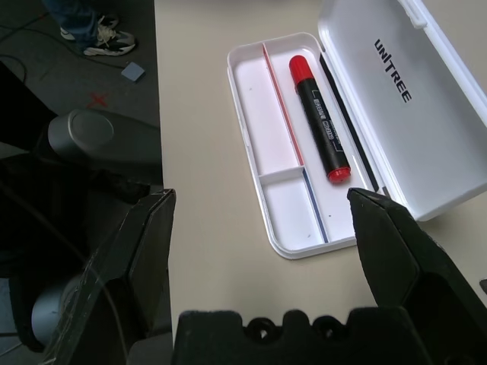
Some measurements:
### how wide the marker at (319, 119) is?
My estimate is 17 millimetres.

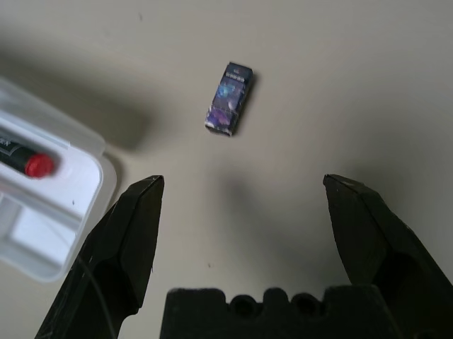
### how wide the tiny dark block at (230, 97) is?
My estimate is 17 millimetres.

